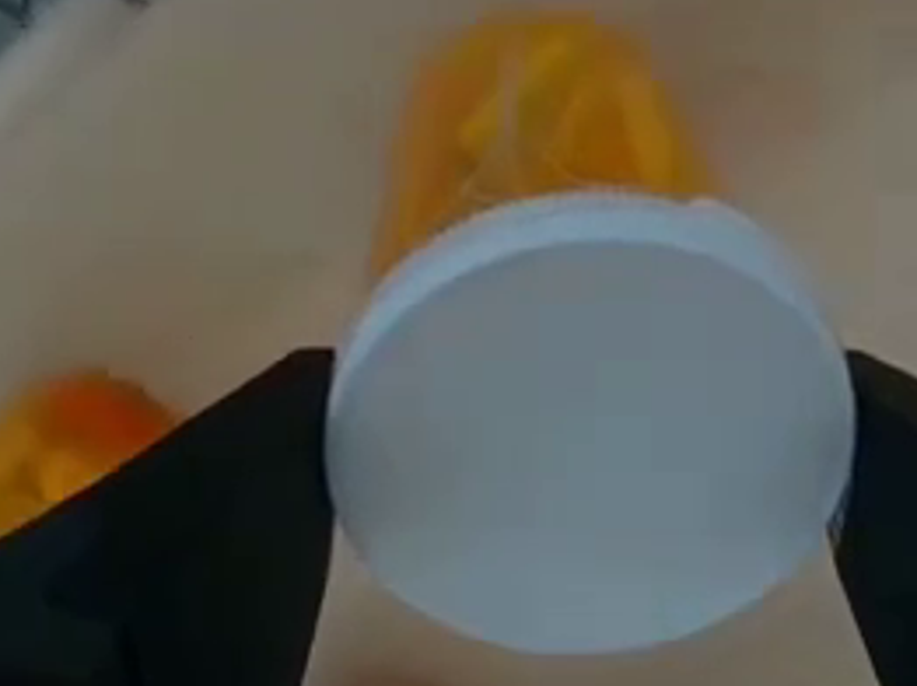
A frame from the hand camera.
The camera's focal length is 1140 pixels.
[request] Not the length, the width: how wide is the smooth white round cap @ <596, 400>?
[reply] Roughly 4.3cm.
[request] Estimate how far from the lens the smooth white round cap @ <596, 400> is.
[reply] Roughly 9.1cm.
